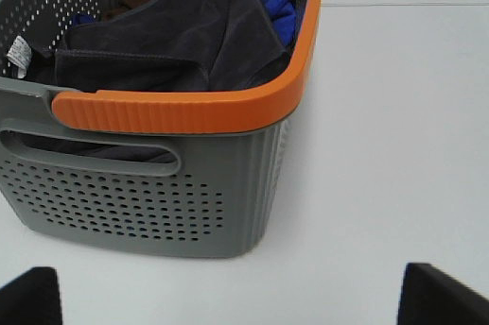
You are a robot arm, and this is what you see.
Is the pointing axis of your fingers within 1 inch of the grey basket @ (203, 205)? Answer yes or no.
no
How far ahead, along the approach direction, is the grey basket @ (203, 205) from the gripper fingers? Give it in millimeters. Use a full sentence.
Along the gripper's pointing direction, the grey basket @ (203, 205) lies ahead of the fingertips by 210 millimeters.
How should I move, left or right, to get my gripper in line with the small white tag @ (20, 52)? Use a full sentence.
The small white tag @ (20, 52) is positioned to the gripper's left.
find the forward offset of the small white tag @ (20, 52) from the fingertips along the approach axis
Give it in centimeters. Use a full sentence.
Ignoring sideways offset, the small white tag @ (20, 52) is ahead of the fingertips along the gripper's axis by 32.2 centimeters.
